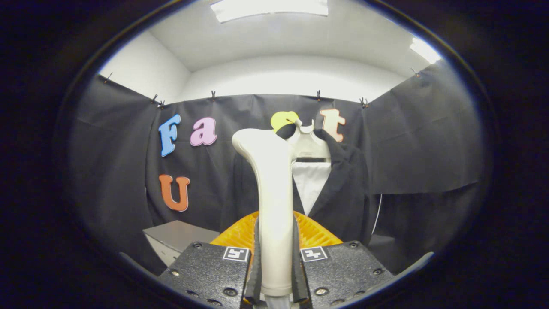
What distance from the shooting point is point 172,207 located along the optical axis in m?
0.737

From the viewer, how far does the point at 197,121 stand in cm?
83.8

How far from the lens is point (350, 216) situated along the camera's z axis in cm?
30.0

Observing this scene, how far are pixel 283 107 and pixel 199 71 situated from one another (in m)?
1.181

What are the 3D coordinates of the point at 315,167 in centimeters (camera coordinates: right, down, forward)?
(9.6, 3.4, 35.3)

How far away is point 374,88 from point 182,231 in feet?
6.691

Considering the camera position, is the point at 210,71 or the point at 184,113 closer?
the point at 184,113

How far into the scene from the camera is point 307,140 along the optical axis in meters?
0.395

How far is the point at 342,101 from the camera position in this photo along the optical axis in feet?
3.074

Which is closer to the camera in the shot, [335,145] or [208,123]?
[335,145]

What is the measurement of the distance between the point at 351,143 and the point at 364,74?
104.8cm

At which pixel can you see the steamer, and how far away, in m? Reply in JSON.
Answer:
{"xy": [272, 201], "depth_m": 0.115}

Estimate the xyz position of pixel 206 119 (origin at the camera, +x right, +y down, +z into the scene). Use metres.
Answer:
(-0.504, -0.295, 0.844)

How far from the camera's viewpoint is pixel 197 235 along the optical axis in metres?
0.501

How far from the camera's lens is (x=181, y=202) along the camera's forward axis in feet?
2.466

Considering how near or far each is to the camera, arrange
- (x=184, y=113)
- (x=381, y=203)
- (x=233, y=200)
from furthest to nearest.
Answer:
(x=184, y=113), (x=381, y=203), (x=233, y=200)

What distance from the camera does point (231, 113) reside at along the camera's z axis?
2.821ft
